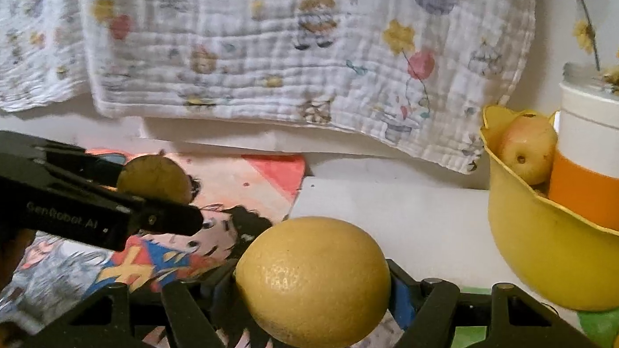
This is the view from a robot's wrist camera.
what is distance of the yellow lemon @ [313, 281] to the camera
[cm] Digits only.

10.2

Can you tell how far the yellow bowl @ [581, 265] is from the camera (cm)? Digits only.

14.9

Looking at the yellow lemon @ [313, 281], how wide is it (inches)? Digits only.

2.0

